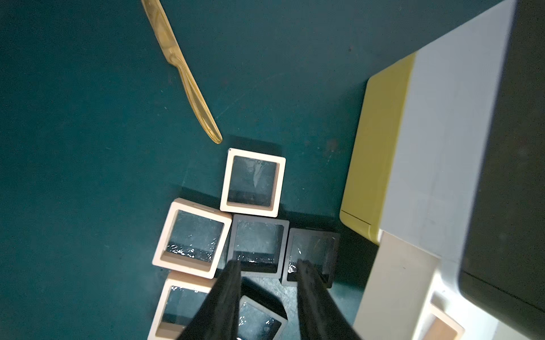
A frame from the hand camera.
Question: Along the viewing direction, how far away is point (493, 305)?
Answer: It's roughly 4.3 inches from the lens.

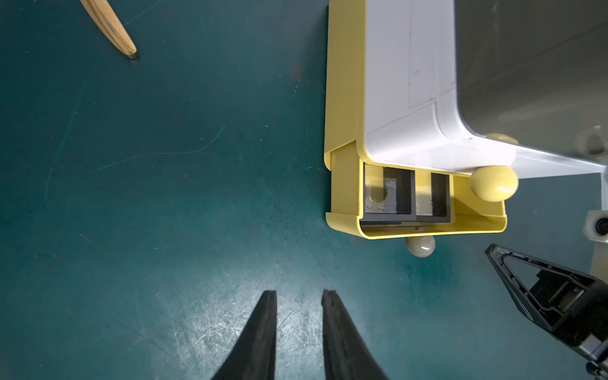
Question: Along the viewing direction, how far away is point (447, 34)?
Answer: It's roughly 4.2 inches from the lens.

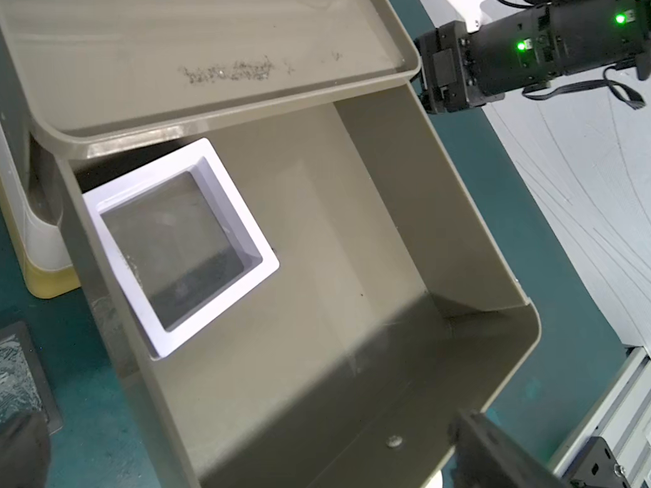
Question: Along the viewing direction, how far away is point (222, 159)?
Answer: It's roughly 8.5 inches from the lens.

